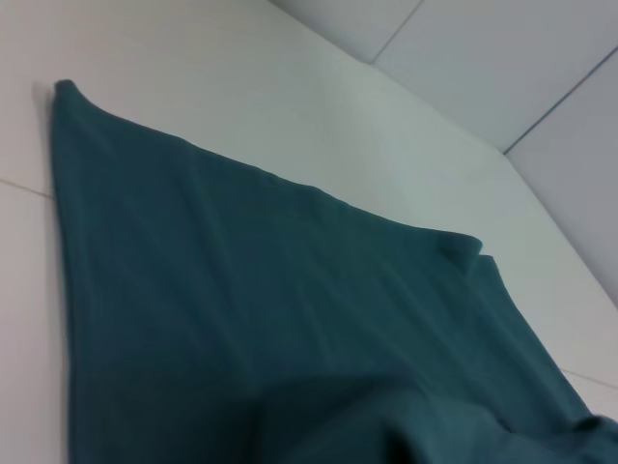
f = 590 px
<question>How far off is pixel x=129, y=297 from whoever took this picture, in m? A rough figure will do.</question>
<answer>0.29 meters</answer>
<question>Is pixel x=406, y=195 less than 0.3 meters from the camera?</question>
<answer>no</answer>
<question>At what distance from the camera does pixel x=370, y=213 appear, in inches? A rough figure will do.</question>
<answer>21 inches</answer>
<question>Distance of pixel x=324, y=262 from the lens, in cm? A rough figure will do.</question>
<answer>44 centimeters</answer>
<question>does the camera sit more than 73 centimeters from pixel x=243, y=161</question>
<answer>no</answer>
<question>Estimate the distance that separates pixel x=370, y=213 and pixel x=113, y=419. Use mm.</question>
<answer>348 millimeters</answer>
